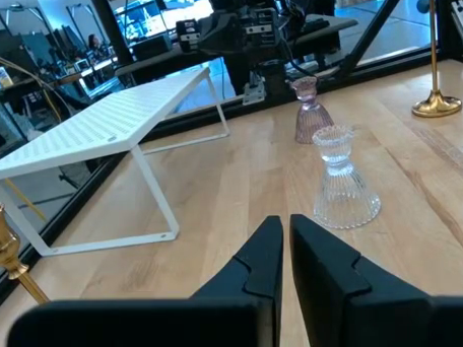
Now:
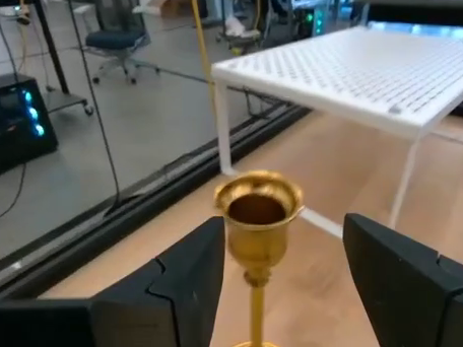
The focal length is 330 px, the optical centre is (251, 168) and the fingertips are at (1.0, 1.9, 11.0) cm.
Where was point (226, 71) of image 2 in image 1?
out of view
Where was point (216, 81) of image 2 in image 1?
out of view
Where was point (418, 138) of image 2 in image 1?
[132, 148]
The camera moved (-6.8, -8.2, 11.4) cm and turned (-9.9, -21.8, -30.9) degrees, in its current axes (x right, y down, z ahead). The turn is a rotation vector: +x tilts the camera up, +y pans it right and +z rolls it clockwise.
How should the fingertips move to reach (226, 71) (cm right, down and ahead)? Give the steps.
In image 1: out of view, so can't triangulate
Depth ≈ 32.7 cm
Right of the camera = (x − centre x) × depth / focal length = (226 − 251) × 32.7 / 330 = -2.5 cm
Down from the camera = (y − centre y) × depth / focal length = (71 − 168) × 32.7 / 330 = -9.6 cm
From the fingertips = (right, down, depth) − fingertips = (-2.5, -9.6, 32.7) − (1.0, 1.9, 11.0) = (-3.5, -11.5, 21.7) cm
Between the fingers? no
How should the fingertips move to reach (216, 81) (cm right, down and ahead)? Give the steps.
In image 1: out of view, so can't triangulate
Depth ≈ 34.5 cm
Right of the camera = (x − centre x) × depth / focal length = (216 − 251) × 34.5 / 330 = -3.7 cm
Down from the camera = (y − centre y) × depth / focal length = (81 − 168) × 34.5 / 330 = -9.1 cm
From the fingertips = (right, down, depth) − fingertips = (-3.7, -9.1, 34.5) − (1.0, 1.9, 11.0) = (-4.7, -11.0, 23.5) cm
Between the fingers? no
